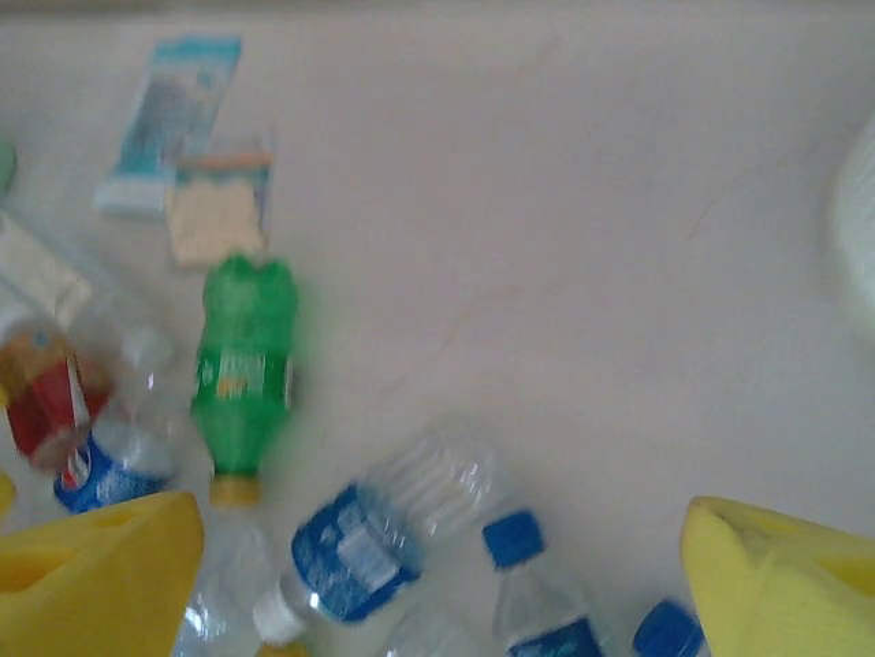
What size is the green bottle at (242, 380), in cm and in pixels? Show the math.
Actual span ≈ 15.0 cm
Edge pixels: (230, 504), (254, 261)
Apparent span = √((254 - 230)² + (504 - 261)²) = 244 px
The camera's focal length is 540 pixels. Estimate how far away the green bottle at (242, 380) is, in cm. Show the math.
Distance from the camera = focal length · actual span / apparent span = 540 · 15.0 / 244 = 33.2 cm
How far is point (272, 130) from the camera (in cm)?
44.1
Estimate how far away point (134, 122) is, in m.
0.471
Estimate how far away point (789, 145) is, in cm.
33.4
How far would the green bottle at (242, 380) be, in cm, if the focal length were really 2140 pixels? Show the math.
Distance from the camera = focal length · actual span / apparent span = 2140 · 15.0 / 244 = 131.6 cm
